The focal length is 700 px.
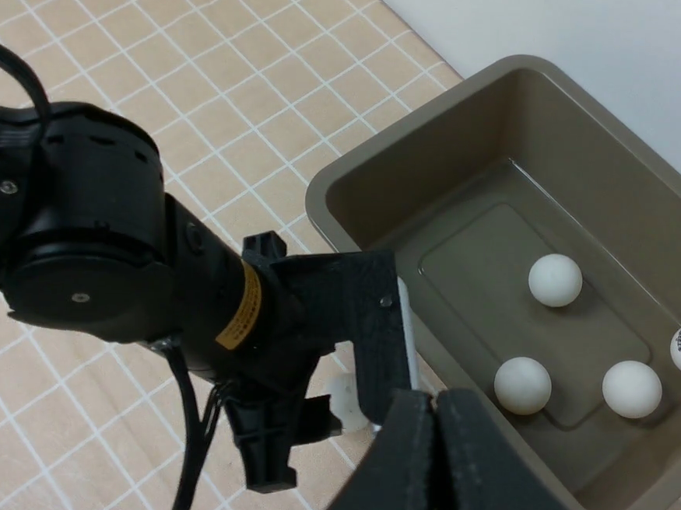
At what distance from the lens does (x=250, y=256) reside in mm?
396

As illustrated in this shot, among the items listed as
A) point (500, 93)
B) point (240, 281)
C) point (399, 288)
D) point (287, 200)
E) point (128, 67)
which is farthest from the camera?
point (128, 67)

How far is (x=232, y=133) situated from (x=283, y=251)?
23.6 centimetres

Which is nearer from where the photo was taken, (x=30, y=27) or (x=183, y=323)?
(x=183, y=323)

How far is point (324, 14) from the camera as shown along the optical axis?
686mm

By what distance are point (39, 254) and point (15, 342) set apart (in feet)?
1.137

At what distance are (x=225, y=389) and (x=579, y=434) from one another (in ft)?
0.916

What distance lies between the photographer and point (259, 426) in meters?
0.355

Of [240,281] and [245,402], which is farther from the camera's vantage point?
[245,402]

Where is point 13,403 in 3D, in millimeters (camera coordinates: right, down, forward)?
(-227, 105, 522)

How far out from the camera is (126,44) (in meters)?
0.674

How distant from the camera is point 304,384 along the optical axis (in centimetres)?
36.2

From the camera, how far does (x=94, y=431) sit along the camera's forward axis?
20.09 inches

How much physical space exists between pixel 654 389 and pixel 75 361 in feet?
1.348

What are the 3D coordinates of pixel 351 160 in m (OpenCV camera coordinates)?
(0.008, -0.067, 0.500)

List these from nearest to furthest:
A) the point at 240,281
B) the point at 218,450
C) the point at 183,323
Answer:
the point at 183,323 < the point at 240,281 < the point at 218,450

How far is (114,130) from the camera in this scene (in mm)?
263

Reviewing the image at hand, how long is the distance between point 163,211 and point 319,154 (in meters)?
0.355

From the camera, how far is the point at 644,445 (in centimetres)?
47.1

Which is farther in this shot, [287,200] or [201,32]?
[201,32]

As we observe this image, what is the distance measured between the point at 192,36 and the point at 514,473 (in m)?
0.654

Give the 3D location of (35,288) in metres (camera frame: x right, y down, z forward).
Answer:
(-0.097, 0.011, 0.239)

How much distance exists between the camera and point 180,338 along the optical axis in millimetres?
289
